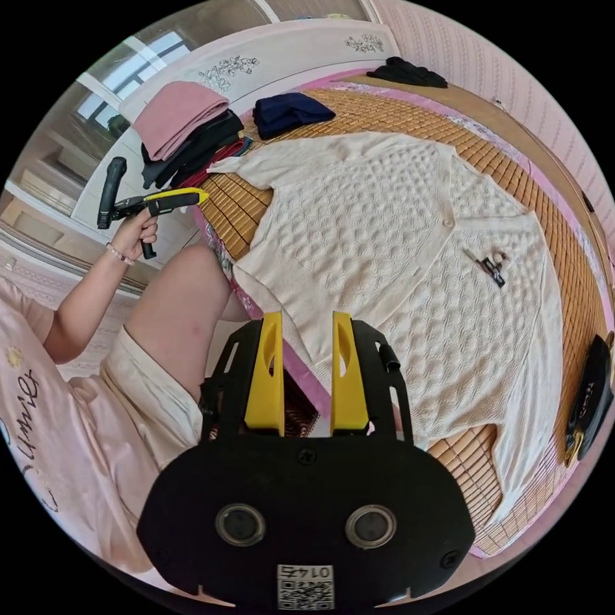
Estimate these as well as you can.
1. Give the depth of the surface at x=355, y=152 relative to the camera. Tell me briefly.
Close to 0.349 m.
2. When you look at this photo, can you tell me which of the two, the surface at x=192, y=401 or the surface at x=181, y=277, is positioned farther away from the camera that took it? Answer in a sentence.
The more distant is the surface at x=181, y=277.
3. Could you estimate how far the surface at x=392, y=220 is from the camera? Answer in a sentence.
It's about 0.282 m away.
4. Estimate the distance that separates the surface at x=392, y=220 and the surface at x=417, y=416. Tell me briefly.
About 0.317 m.
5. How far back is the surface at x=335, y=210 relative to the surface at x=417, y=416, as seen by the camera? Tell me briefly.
0.110 m more distance.
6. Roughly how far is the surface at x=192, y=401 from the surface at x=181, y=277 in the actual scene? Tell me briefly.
~0.262 m
